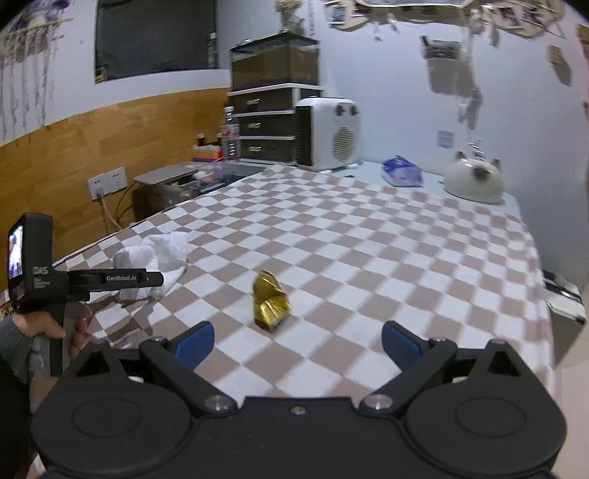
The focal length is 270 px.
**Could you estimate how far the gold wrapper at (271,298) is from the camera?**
around 29.3 cm

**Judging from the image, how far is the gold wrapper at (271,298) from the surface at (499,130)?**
around 85.8 cm

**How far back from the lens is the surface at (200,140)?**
around 116.1 cm

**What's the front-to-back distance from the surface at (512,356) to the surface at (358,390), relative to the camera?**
around 14.3 cm

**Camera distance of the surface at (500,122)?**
around 61.1 cm

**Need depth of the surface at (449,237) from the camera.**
around 42.9 cm

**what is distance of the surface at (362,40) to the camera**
around 74.8 cm

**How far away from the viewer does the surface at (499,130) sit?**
around 62.6 cm

